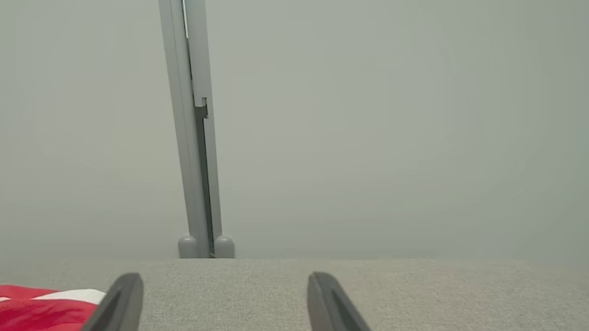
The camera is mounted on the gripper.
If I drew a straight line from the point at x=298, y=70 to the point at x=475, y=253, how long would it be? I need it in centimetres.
47.0 cm

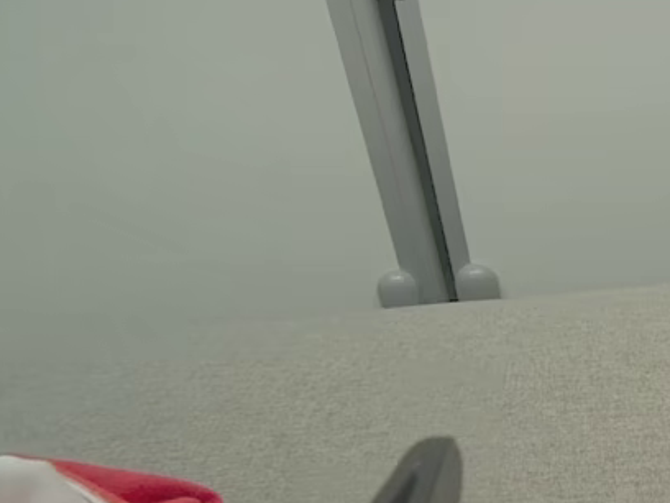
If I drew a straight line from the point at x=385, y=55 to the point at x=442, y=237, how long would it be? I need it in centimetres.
17.0 cm

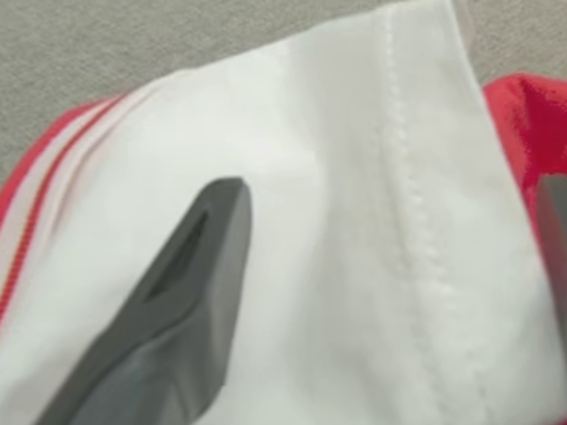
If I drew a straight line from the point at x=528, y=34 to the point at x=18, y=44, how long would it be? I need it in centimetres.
21.0 cm

